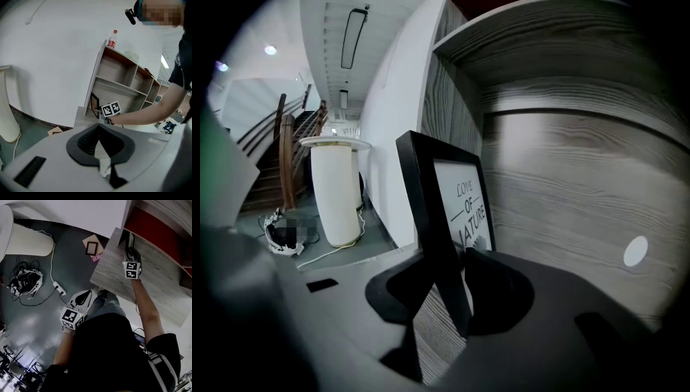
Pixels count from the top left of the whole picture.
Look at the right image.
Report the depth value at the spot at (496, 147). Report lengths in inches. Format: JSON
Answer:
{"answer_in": 7.5}
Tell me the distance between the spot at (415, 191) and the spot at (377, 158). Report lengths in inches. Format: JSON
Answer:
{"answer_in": 41.9}
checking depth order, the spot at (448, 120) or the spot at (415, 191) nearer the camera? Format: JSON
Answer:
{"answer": "spot at (415, 191)"}
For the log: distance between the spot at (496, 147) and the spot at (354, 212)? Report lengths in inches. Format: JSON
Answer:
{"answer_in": 39.6}
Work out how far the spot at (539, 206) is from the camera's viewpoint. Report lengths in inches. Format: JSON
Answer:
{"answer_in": 5.8}
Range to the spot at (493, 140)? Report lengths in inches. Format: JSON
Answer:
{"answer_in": 7.5}
